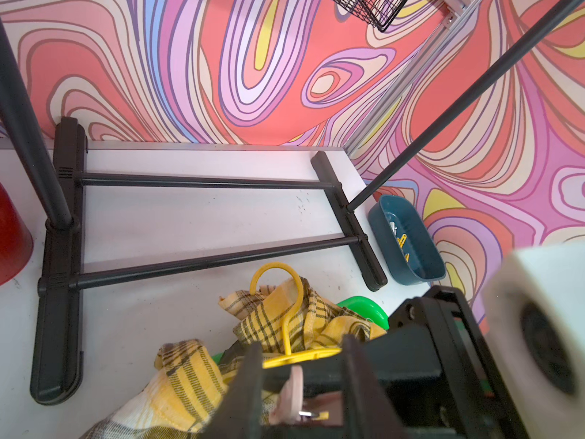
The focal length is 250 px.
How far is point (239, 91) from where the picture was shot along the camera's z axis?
534 millimetres

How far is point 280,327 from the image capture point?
263 mm

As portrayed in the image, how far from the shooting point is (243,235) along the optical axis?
497 millimetres

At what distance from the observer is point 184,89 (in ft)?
1.556

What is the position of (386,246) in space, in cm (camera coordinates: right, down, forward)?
(24.8, 6.7, 65.1)

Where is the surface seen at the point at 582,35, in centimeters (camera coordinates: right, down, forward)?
(56.0, -33.2, 47.0)

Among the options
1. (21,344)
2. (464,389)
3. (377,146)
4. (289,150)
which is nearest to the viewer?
(464,389)

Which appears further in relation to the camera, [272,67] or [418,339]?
[272,67]

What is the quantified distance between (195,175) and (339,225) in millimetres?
370

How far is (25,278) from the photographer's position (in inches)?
12.20

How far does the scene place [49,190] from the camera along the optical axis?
0.270 metres

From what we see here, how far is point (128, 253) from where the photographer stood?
0.381m

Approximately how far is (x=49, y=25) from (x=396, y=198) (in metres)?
0.791

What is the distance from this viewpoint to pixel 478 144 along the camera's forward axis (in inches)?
24.33

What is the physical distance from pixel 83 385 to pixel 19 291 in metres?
0.136

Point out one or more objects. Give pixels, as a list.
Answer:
- thin plastic hanger (304, 357)

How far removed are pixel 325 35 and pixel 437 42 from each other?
0.344 metres

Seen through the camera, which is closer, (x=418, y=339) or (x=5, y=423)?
(x=418, y=339)
